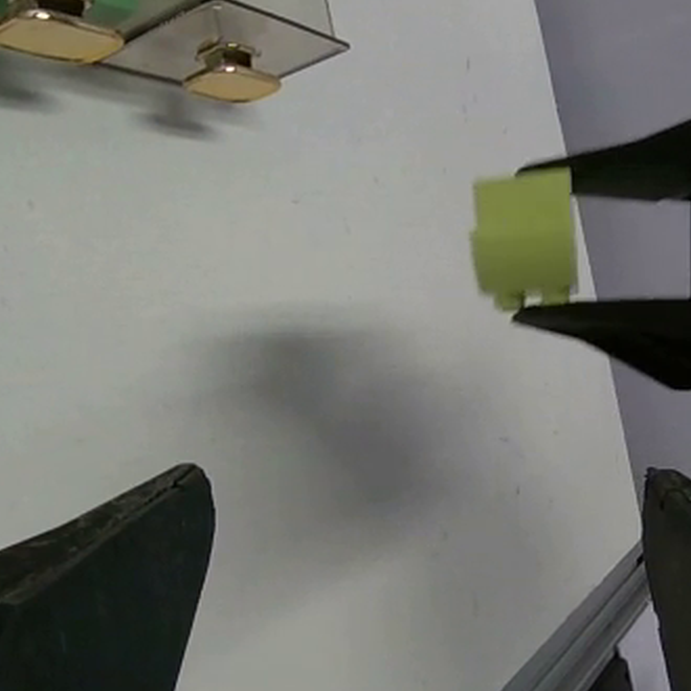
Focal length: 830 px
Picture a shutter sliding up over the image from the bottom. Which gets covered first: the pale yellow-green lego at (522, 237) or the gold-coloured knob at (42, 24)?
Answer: the pale yellow-green lego
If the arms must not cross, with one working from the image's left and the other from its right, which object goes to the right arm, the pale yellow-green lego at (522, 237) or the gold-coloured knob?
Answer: the pale yellow-green lego
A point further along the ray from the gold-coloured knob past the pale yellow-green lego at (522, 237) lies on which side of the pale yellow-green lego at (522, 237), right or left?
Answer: right
